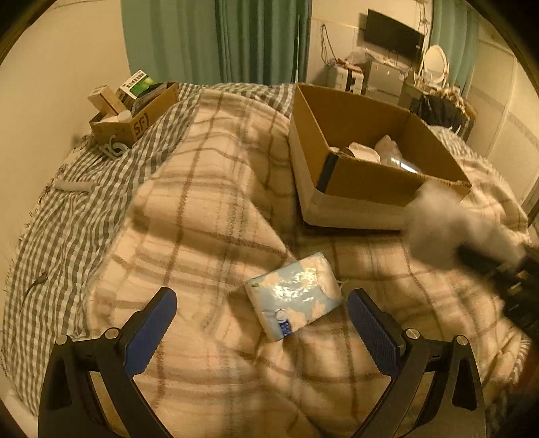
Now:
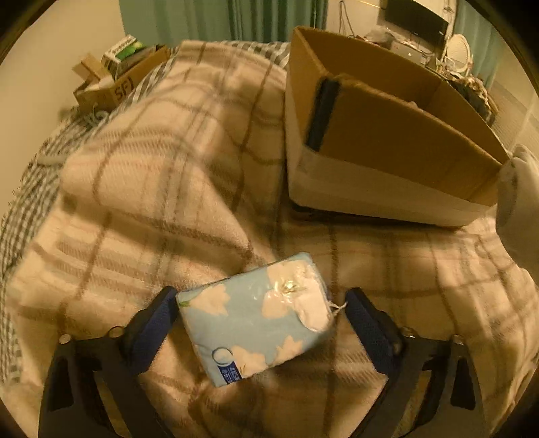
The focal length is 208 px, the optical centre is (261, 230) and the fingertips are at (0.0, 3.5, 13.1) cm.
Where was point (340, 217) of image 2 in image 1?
[338, 231]
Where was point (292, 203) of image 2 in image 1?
[305, 223]
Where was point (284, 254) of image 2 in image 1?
[302, 257]
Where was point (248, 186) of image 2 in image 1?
[275, 214]
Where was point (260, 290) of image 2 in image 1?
[298, 273]
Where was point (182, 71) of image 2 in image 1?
[206, 118]
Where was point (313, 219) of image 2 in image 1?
[318, 233]
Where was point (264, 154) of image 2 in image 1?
[280, 190]
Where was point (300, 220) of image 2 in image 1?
[309, 235]
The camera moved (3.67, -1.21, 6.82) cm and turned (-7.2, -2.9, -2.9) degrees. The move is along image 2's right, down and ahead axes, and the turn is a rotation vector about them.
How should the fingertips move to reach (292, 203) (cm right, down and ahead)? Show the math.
Same point in image 1: (305, 223)
Lens distortion: small
Corrected for the turn = (305, 223) rotated by (7.2, 2.9, 2.9) degrees = (318, 199)
Shift in x = 318 - 292 = 26 px
Pixels from centre = 318 - 261 = 57 px
Depth = (focal length × move right - pixels from centre × move ahead) / shift = (208 × 3.67 - 57 × 6.82) / 26 = (763.36 - 388.74) / 26 = 374.62 / 26 = 14.4 cm
Right of the camera = (x - centre x) × depth / focal length = (292 - 261) × 14.4 / 208 = 2.1 cm
Down from the camera = (y - centre y) × depth / focal length = (203 - 230) × 14.4 / 208 = -1.9 cm
From the fingertips = (right, down, depth) - fingertips = (2.1, -1.9, 14.4) - (0.0, 3.5, 13.1) = (2.1, -5.4, 1.3) cm
Between the fingers? no
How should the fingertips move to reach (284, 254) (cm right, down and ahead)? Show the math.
Same point in image 1: (302, 257)
Lens distortion: small
Corrected for the turn = (302, 257) rotated by (7.2, 2.9, 2.9) degrees = (312, 233)
Shift in x = 312 - 284 = 28 px
Pixels from centre = 312 - 261 = 51 px
Depth = (focal length × move right - pixels from centre × move ahead) / shift = (208 × 3.67 - 51 × 6.82) / 28 = (763.36 - 347.82) / 28 = 415.54 / 28 = 14.8 cm
Right of the camera = (x - centre x) × depth / focal length = (284 - 261) × 14.8 / 208 = 1.6 cm
Down from the camera = (y - centre y) × depth / focal length = (254 - 230) × 14.8 / 208 = 1.7 cm
From the fingertips = (right, down, depth) - fingertips = (1.6, 1.7, 14.8) - (0.0, 3.5, 13.1) = (1.6, -1.8, 1.7) cm
Between the fingers? no
